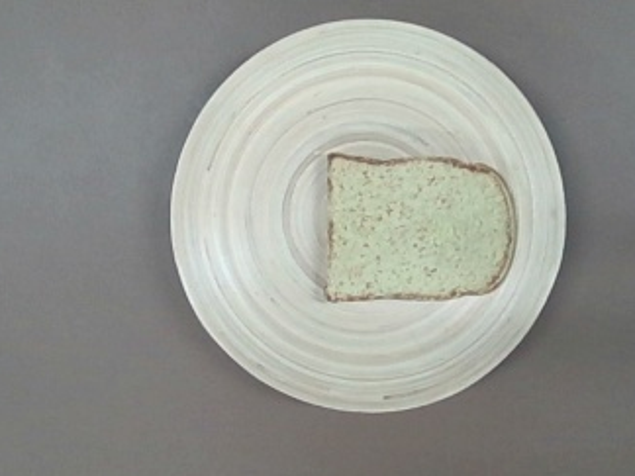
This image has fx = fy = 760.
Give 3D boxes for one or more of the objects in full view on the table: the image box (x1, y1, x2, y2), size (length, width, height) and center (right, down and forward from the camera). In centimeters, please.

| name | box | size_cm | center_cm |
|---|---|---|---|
| white round plate | [171, 20, 564, 411] | [29.6, 29.5, 3.9] | [3.8, -1.5, 60.0] |

